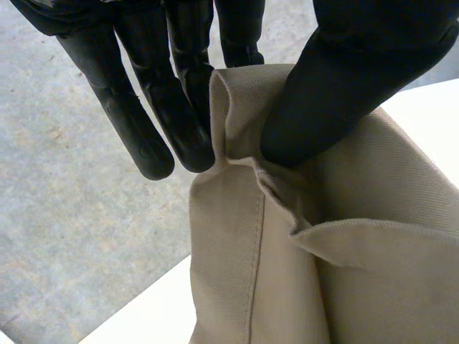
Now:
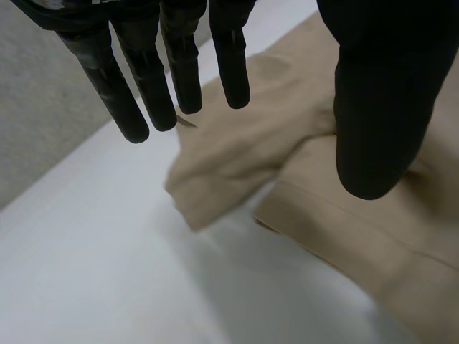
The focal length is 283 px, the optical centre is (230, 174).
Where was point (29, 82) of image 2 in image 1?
[130, 224]
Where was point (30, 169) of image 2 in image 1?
[116, 299]
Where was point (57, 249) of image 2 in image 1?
out of view
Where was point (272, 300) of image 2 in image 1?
out of view
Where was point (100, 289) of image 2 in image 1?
out of view
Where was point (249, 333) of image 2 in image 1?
out of view
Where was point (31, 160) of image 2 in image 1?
[118, 290]
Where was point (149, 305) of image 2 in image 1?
out of view
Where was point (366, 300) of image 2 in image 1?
out of view
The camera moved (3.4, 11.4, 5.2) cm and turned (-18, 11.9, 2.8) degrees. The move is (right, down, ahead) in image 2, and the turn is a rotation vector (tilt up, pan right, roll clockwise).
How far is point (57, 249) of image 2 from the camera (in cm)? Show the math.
In image 1: out of view, so can't triangulate
Depth by eye: about 35.7 cm
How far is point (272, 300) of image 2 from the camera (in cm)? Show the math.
In image 1: out of view, so can't triangulate
Depth by eye: about 18.0 cm
